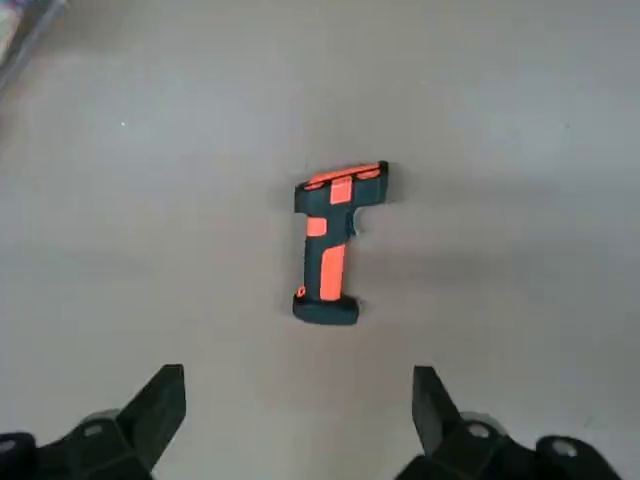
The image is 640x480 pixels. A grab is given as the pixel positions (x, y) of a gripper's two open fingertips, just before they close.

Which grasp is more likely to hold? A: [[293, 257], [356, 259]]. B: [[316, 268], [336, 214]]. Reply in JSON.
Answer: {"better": "A", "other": "too_narrow"}

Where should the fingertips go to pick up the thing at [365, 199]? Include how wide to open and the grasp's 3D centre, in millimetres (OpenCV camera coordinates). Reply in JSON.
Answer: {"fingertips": [[297, 238], [355, 245]], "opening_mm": 68, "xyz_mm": [5, -4, 453]}

